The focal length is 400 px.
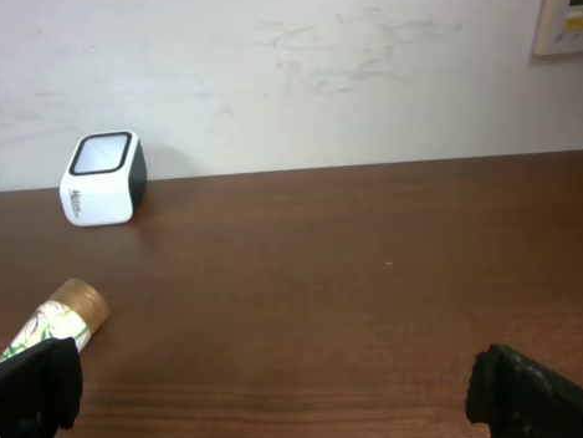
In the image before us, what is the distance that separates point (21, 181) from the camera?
63.7 cm

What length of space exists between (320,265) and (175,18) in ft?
1.248

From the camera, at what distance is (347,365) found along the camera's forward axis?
305 mm

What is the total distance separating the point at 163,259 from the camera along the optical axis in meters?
0.444

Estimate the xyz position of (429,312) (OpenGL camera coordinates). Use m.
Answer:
(0.116, -0.079, -0.348)

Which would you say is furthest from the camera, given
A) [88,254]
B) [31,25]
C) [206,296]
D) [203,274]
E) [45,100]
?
[45,100]

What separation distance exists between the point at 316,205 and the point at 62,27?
420 mm

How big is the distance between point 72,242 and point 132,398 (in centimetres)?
27.6

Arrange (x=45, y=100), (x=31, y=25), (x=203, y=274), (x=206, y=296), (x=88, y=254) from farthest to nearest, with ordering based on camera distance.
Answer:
(x=45, y=100) > (x=31, y=25) > (x=88, y=254) > (x=203, y=274) > (x=206, y=296)

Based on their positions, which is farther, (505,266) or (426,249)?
(426,249)

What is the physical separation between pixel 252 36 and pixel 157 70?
0.143 metres

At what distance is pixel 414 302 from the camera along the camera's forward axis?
359 millimetres

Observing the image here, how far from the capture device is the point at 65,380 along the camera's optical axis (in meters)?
0.088

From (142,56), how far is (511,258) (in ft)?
1.702

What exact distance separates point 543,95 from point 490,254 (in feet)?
1.050

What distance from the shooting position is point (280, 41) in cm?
54.4

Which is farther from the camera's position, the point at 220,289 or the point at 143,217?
the point at 143,217

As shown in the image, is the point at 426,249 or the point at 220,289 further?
the point at 426,249

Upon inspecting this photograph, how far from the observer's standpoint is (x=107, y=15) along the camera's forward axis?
20.49 inches

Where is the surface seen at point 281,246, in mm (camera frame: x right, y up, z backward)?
(-12, -31, -449)

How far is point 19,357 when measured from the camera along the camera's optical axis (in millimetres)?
78

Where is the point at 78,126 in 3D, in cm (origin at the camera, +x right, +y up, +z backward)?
(-32.4, 14.1, -59.4)

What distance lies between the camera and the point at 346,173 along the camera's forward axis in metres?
0.609
